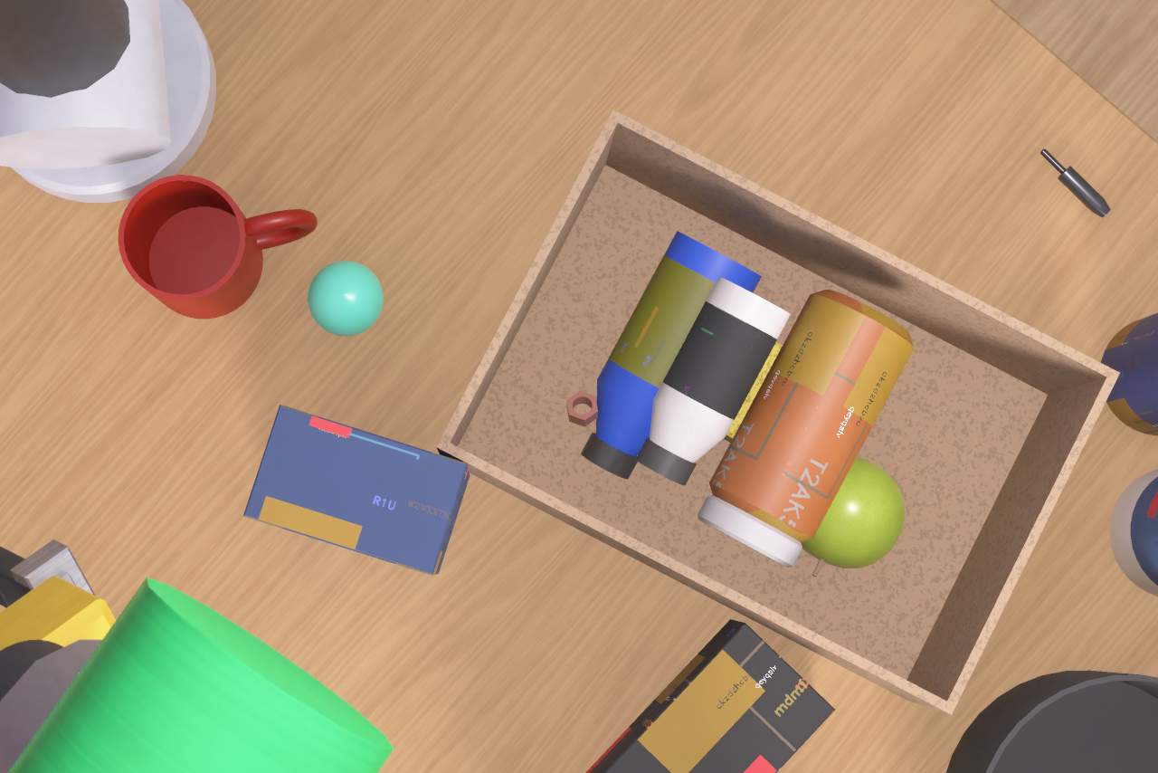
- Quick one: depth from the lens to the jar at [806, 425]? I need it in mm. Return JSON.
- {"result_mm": 1090}
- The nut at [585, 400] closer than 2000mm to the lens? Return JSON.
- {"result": true}
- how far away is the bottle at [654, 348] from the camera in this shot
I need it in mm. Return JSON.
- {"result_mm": 1132}
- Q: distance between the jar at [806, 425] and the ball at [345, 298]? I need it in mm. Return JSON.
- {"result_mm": 268}
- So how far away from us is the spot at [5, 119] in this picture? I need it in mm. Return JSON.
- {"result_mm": 1061}
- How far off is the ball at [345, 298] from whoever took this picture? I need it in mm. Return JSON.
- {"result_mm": 1165}
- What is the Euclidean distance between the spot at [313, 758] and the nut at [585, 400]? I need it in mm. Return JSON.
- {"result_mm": 460}
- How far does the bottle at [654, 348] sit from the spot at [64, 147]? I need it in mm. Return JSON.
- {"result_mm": 329}
